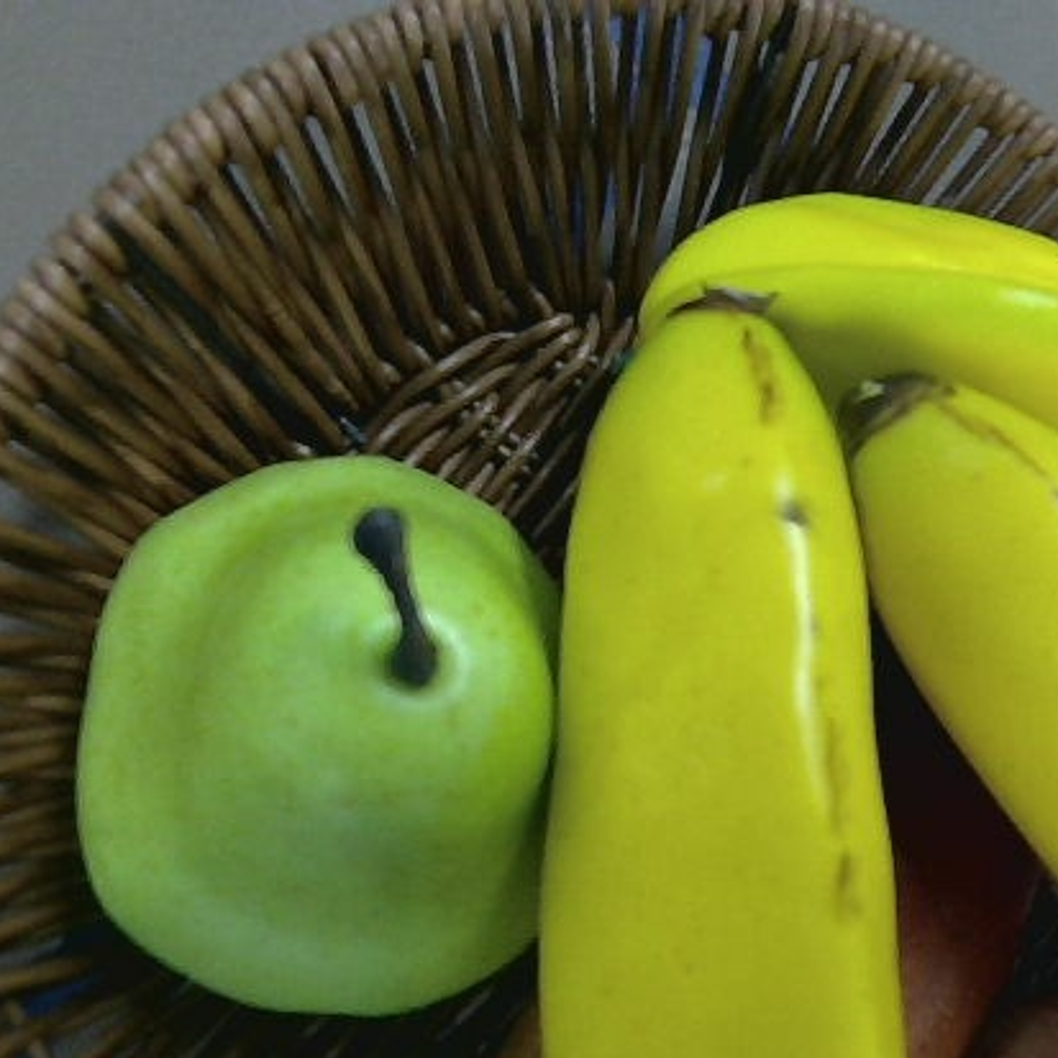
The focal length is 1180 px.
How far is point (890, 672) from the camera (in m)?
0.169
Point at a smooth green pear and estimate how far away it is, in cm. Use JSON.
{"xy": [318, 716], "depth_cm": 11.9}
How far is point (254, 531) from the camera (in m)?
0.141
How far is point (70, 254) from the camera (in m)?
0.154
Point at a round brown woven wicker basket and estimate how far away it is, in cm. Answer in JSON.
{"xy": [393, 244], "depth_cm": 18.7}
